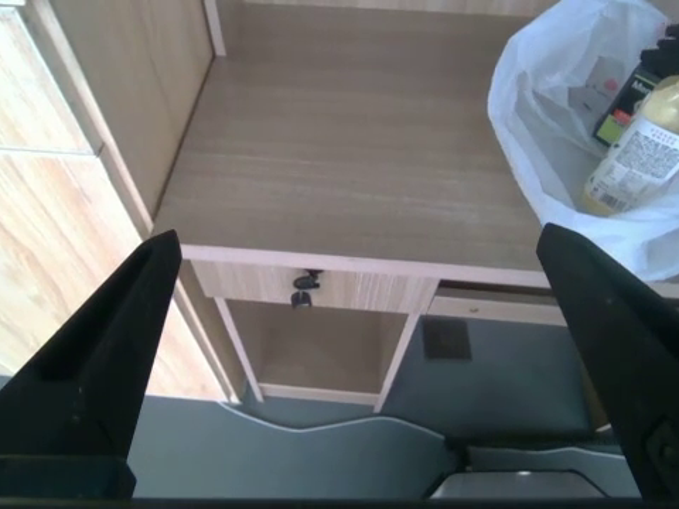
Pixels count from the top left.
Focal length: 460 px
Input: When you look at this photo, can you tell me which of the two, the surface at (x=360, y=470) or the surface at (x=53, y=417), is positioned farther away from the camera that took it?
Output: The surface at (x=360, y=470)
Input: When you look at this photo, can you tell me which of the two, the surface at (x=324, y=405) or the surface at (x=608, y=235), is positioned farther away from the camera that took it?
Output: The surface at (x=324, y=405)
Input: When you look at this photo, can you tell me which of the two, the surface at (x=529, y=341) or the surface at (x=282, y=477), is positioned farther away from the camera that took it?
Output: The surface at (x=529, y=341)
